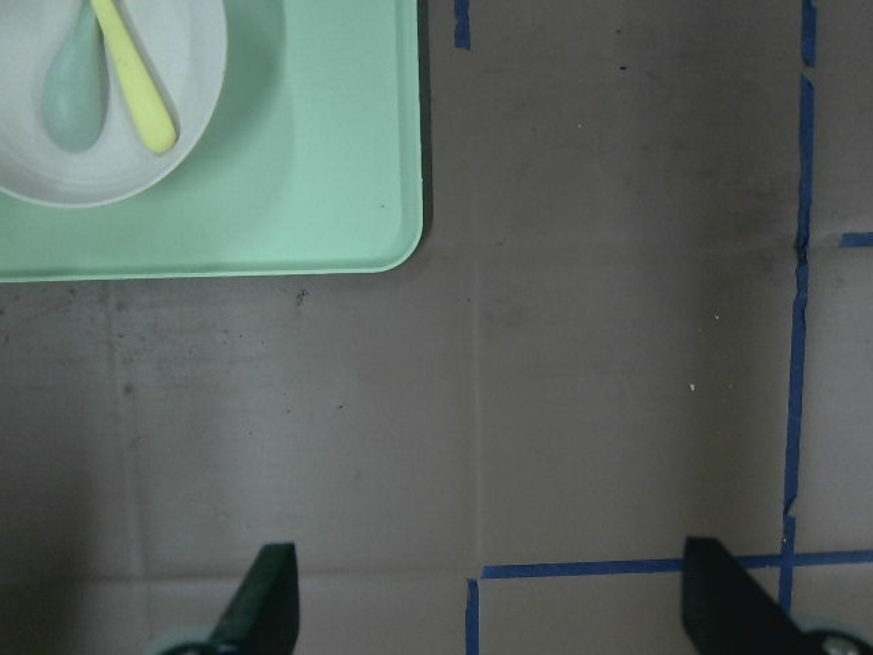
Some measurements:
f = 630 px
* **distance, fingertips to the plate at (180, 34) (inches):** 15.9
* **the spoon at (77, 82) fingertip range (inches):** 16.7
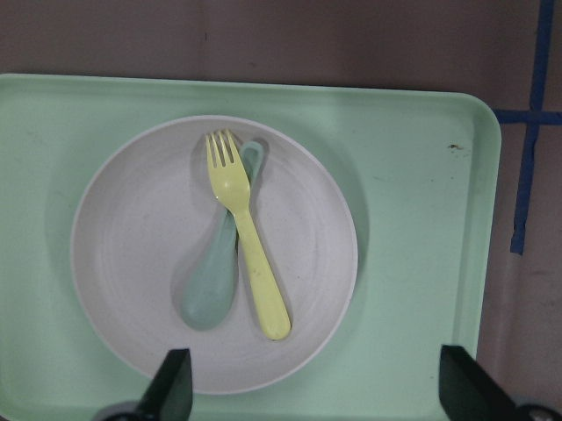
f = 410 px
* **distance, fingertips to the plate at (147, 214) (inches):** 7.5
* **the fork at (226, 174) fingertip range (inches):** 6.0
